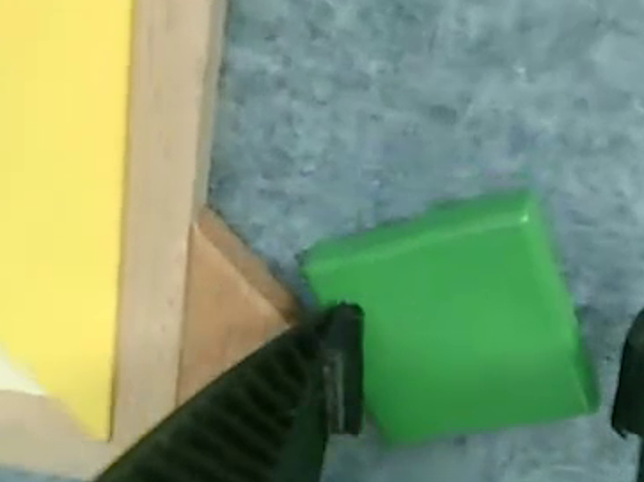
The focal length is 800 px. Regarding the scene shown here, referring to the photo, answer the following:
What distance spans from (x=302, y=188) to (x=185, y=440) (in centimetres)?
4.1

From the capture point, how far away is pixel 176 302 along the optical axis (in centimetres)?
12.1

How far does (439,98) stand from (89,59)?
4.6 cm

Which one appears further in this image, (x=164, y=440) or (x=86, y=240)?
(x=86, y=240)

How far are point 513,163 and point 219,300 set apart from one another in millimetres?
47

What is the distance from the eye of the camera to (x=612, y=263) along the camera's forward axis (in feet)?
0.39

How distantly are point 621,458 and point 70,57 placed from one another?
4.24 inches

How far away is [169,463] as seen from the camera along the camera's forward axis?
0.09m

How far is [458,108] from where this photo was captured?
0.11 meters

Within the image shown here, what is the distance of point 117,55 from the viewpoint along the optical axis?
0.341 feet

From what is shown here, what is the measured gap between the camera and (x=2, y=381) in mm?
140

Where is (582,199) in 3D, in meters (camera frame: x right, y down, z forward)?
(0.038, -0.006, 0.114)

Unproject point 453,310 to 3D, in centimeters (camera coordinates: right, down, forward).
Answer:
(1.9, 1.0, 11.5)

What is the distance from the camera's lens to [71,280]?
0.12 metres

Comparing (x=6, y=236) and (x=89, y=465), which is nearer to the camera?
(x=6, y=236)

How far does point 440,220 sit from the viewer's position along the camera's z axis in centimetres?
11.2

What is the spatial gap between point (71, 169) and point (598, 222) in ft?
0.25

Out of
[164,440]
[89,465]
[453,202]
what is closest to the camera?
[164,440]

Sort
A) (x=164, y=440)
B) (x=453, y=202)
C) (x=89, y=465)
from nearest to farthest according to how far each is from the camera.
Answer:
(x=164, y=440) < (x=453, y=202) < (x=89, y=465)

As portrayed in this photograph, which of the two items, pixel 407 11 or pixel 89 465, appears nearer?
pixel 407 11

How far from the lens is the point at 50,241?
118 millimetres

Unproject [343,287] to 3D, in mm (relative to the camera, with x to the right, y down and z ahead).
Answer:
(3, 7, 116)

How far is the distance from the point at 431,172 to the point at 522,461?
57 mm
